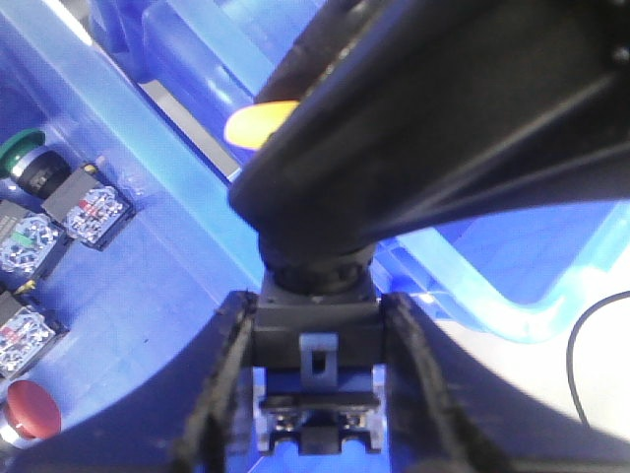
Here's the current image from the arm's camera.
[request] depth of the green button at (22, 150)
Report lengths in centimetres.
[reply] 30.4 centimetres
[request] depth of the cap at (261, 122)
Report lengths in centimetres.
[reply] 12.1 centimetres
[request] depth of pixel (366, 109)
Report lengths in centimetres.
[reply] 8.3 centimetres
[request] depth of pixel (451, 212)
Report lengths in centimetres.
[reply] 9.1 centimetres
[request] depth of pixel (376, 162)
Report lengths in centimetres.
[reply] 8.7 centimetres
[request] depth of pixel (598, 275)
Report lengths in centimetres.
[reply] 21.2 centimetres
